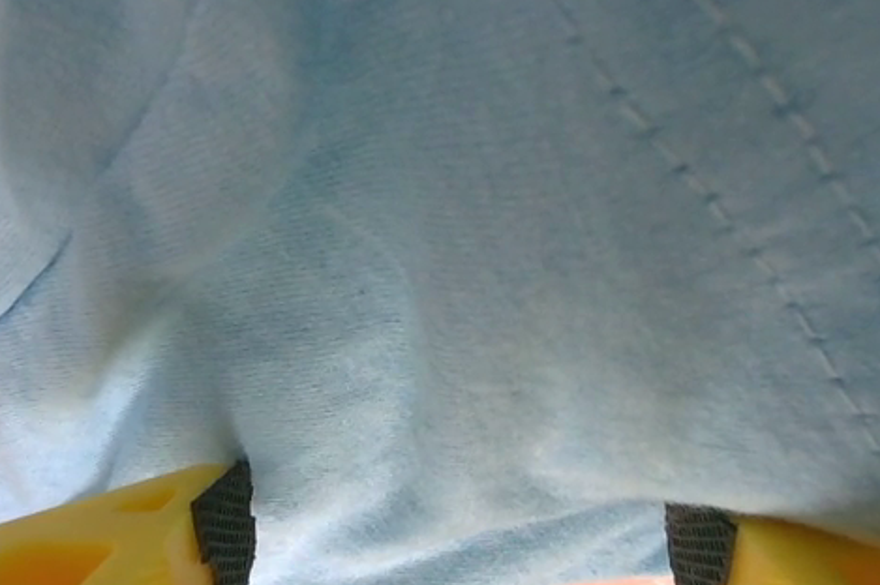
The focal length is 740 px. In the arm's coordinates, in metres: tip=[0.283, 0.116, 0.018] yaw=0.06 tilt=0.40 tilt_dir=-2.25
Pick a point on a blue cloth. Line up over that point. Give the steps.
Blue cloth: pixel (479, 220)
Where the gripper would land: (466, 501)
Offset right in the image ≈ 0.000 m
Offset up in the image ≈ 0.043 m
Image right, in the arm's axes = (cos(yaw), sin(yaw)) = (cos(0.06), sin(0.06)) = (0.998, 0.060)
Image up, in the arm's axes = (-sin(yaw), cos(yaw)) = (-0.060, 0.998)
Move = offset right * image right + offset up * image up = 0.000 * (0.998, 0.060) + 0.043 * (-0.060, 0.998) = (-0.003, 0.043) m
Target = tip + move = (0.283, 0.116) + (-0.003, 0.043) = (0.280, 0.159) m
Length of the move = sqrt((-0.003)^2 + 0.043^2) = 0.043 m
Lined up before the move (within 0.02 m)? 0.043 >= 0.02, so no
